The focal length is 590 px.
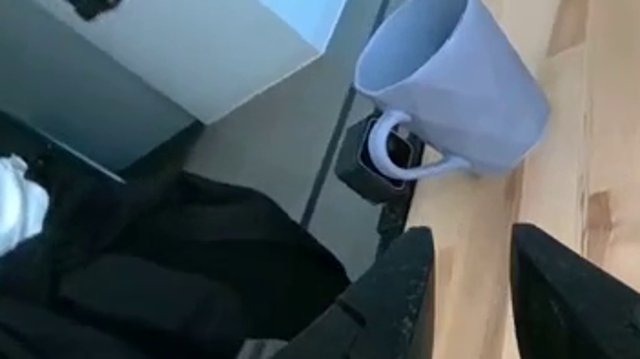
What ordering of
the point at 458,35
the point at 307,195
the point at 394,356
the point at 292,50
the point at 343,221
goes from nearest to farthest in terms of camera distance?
the point at 394,356
the point at 458,35
the point at 343,221
the point at 307,195
the point at 292,50

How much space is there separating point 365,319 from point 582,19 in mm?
386

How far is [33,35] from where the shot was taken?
359.5cm

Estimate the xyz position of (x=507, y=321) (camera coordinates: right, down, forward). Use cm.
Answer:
(9.7, 7.3, 29.7)

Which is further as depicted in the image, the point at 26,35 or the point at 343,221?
the point at 26,35

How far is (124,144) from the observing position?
395.9cm

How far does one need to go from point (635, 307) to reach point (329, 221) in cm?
223.2

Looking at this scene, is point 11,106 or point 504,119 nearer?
point 504,119

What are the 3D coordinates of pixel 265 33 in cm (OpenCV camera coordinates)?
(-29.9, -83.4, 342.3)

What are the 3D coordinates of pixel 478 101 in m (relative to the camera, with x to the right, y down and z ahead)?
(0.090, -0.044, 0.324)

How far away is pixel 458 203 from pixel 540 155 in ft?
0.20

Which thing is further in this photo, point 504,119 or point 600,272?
point 504,119

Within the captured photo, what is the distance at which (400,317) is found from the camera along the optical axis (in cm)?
7.0

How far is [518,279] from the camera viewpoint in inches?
3.61

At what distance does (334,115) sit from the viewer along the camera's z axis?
2862mm

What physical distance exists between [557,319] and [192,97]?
153.94 inches

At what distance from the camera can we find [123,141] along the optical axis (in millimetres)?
3949

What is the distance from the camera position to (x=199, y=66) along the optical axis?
367.0 cm

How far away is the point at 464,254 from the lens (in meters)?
0.35

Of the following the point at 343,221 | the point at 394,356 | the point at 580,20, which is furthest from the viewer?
the point at 343,221

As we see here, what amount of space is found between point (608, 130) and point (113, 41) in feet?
12.06

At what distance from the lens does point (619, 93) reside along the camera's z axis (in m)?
0.32

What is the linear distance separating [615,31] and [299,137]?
8.729ft
